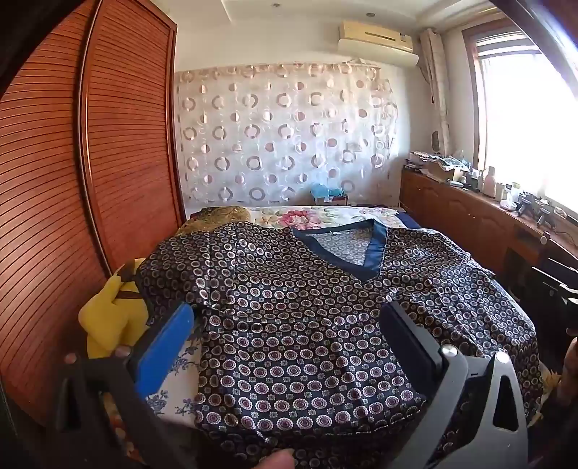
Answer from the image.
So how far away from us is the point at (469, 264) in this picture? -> 39.2cm.
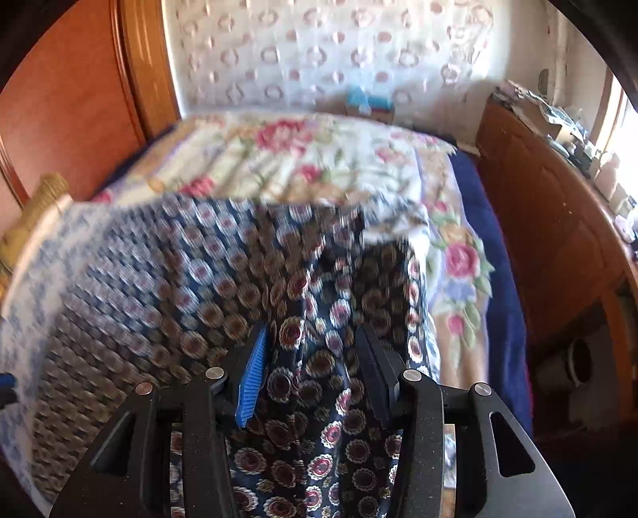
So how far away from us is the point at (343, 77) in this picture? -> 136.5cm.
